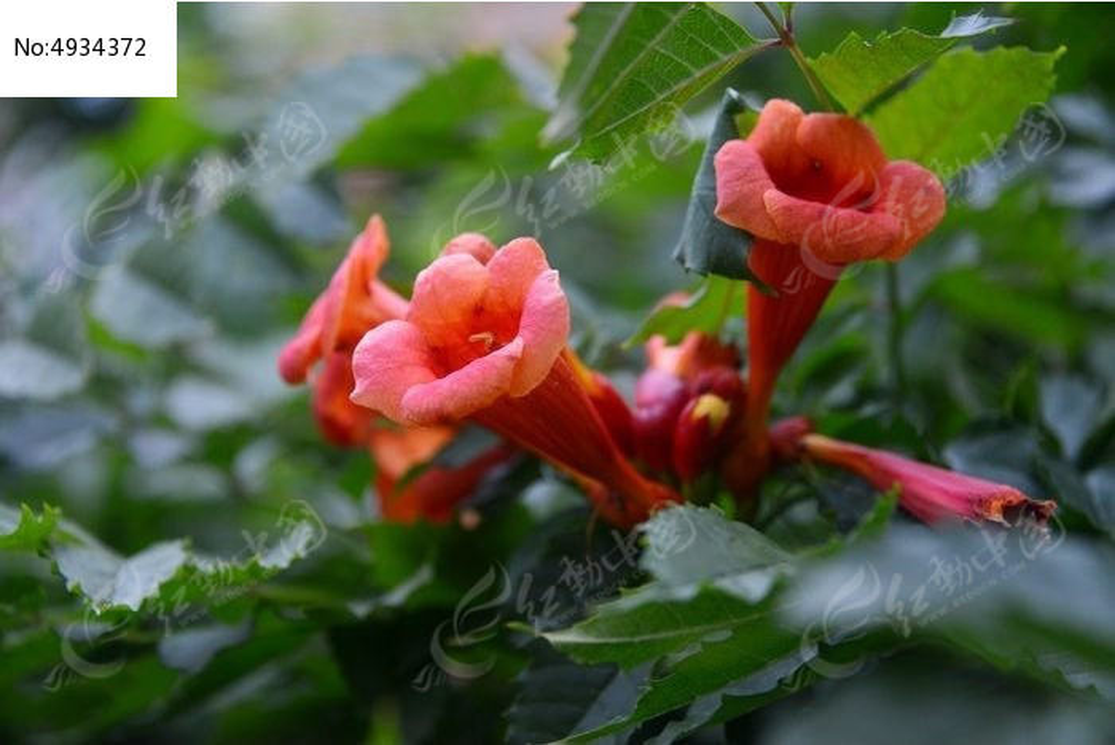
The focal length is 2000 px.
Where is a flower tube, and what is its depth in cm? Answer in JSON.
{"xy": [808, 236], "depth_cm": 36.9}
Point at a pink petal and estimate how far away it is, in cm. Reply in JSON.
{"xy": [832, 228], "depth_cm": 36.8}
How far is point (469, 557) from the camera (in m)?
0.47
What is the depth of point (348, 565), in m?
0.48
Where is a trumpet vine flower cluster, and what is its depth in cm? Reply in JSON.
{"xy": [680, 387], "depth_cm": 42.0}
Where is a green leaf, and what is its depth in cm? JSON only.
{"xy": [183, 569], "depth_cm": 39.1}
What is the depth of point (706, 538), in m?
0.34
